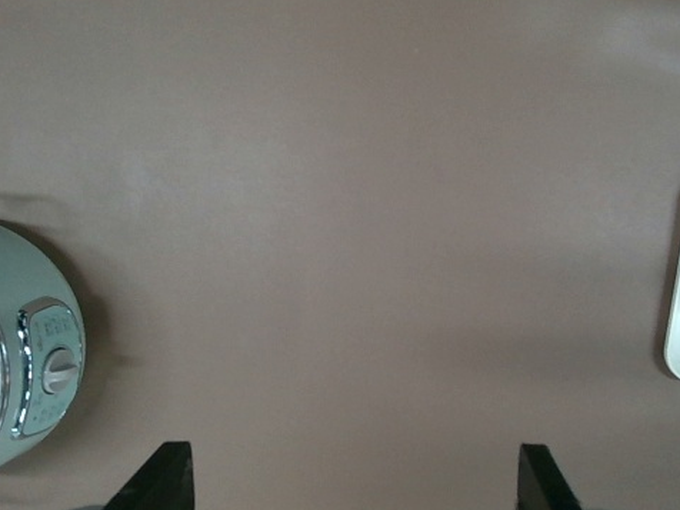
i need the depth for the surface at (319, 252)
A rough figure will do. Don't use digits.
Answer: fifty-seven centimetres
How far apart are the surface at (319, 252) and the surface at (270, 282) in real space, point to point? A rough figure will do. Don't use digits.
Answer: six centimetres
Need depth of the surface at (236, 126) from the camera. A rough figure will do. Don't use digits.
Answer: fifty-seven centimetres
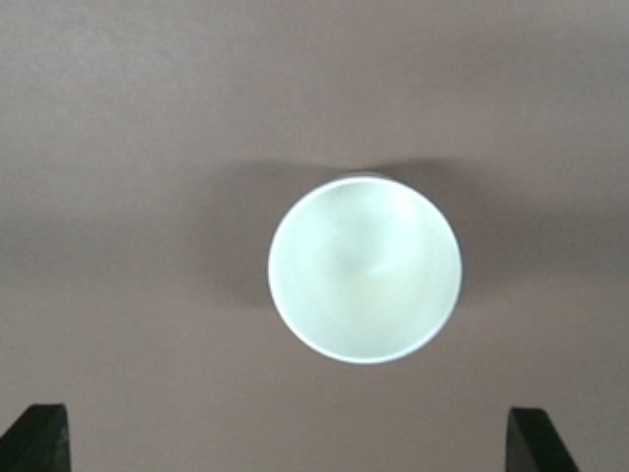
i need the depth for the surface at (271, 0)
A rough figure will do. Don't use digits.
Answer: thirty-six centimetres
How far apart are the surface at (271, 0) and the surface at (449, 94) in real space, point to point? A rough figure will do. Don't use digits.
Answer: ten centimetres
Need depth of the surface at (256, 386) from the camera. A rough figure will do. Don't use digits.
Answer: forty-one centimetres
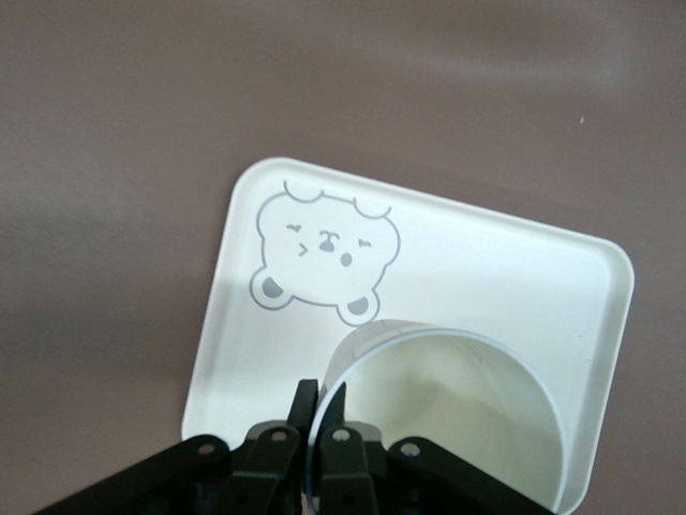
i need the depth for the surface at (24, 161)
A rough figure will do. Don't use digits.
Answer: twenty-seven centimetres
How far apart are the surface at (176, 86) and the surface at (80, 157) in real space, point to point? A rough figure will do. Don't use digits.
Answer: eight centimetres
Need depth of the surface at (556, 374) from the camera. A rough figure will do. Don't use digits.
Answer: thirty-two centimetres
